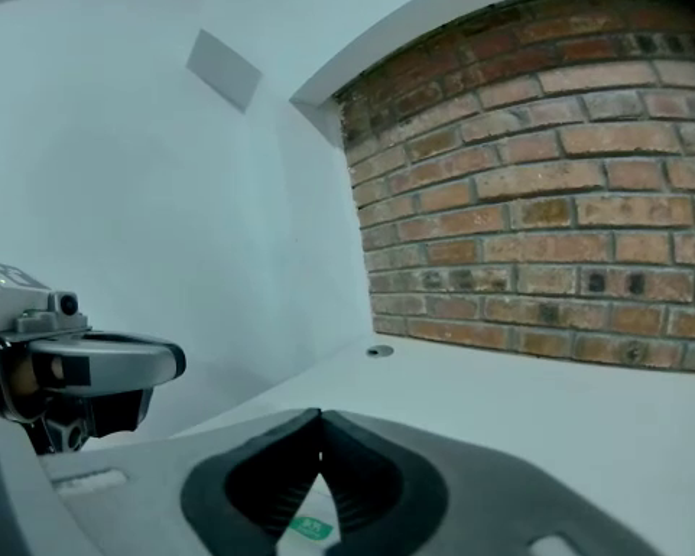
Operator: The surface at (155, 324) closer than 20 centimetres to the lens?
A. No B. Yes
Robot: A
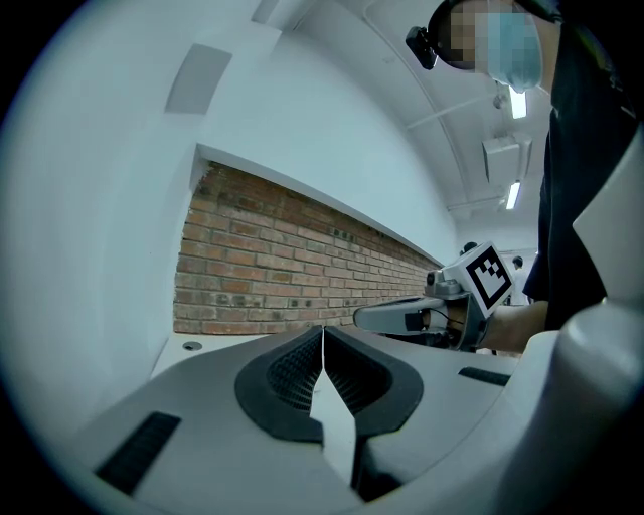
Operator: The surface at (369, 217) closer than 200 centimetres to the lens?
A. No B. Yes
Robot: B
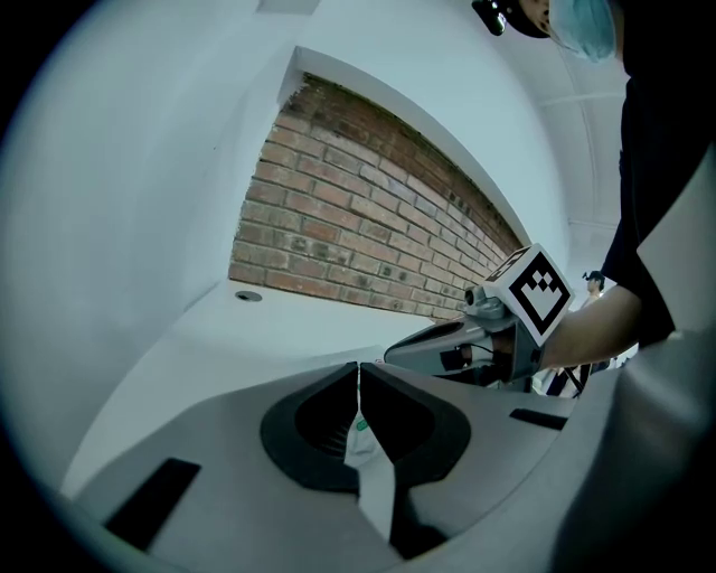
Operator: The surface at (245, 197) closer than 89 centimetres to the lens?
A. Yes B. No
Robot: A
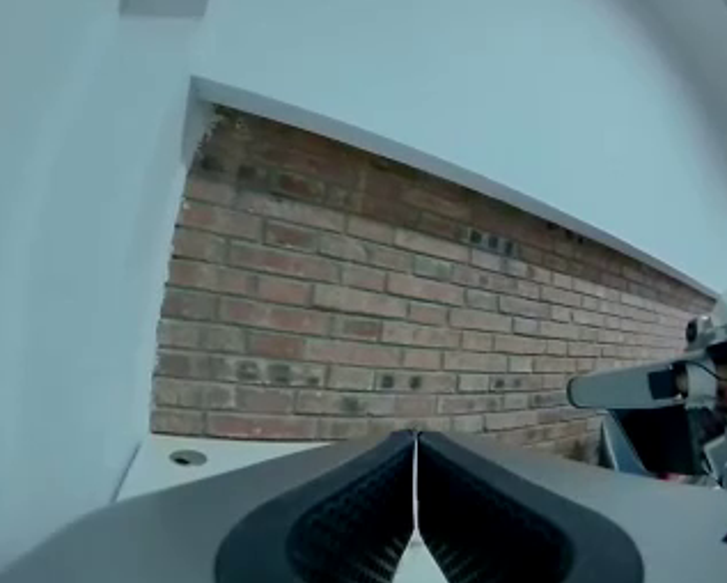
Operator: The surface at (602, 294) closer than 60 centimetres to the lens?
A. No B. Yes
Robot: A
